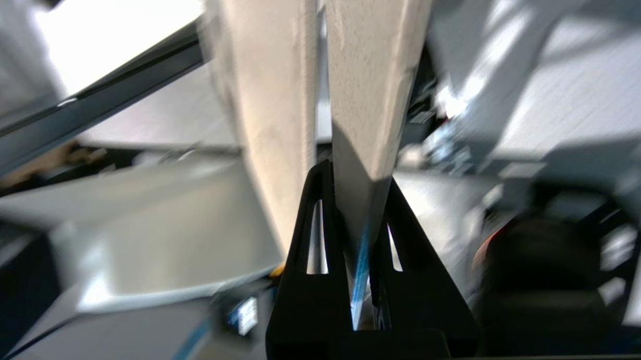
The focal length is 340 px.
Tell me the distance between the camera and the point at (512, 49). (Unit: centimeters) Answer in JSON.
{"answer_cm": 27.4}

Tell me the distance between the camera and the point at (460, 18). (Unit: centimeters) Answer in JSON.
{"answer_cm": 28.0}

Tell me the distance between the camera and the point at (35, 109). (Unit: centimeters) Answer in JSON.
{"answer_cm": 58.8}

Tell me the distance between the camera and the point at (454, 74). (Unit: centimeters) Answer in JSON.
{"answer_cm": 30.4}

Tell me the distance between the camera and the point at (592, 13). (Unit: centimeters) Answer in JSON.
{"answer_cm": 24.4}

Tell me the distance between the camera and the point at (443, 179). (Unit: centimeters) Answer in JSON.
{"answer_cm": 34.3}

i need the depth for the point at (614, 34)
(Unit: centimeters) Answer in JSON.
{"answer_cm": 24.3}

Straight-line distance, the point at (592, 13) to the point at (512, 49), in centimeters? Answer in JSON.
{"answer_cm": 5.3}

